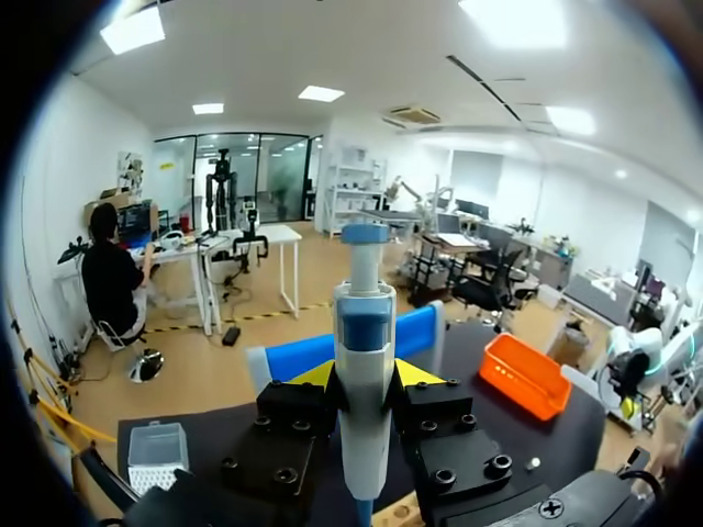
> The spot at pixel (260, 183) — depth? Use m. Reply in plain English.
It's 4.85 m away.
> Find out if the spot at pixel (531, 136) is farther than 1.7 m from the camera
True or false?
true
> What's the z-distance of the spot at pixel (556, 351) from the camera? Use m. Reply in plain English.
Close to 1.58 m.
